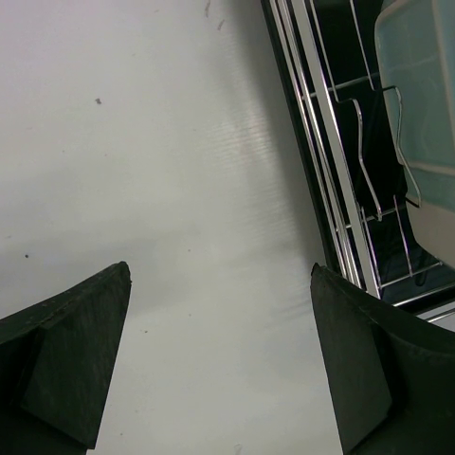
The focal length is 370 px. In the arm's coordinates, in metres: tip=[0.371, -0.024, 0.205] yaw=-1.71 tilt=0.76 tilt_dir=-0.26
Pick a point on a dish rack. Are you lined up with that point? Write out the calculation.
Dish rack: pixel (322, 38)
Where the gripper would land if lowered straight down: (202, 223)
Gap right in the image ~ 0.089 m
Gap up in the image ~ 0.144 m
Image right, in the arm's axes = (cos(yaw), sin(yaw)) = (cos(-1.71), sin(-1.71)) = (-0.139, -0.990)
Image up, in the arm's axes = (-sin(yaw), cos(yaw)) = (0.990, -0.139)
Move = gap right * image right + gap up * image up = 0.089 * (-0.139, -0.990) + 0.144 * (0.990, -0.139) = (0.130, -0.108) m
Target = tip + move = (0.371, -0.024) + (0.130, -0.108) = (0.501, -0.132) m
Length of the move = sqrt(0.130**2 + (-0.108)**2) = 0.169 m
Lined up (within 0.02 m)? 0.169 >= 0.02, so no
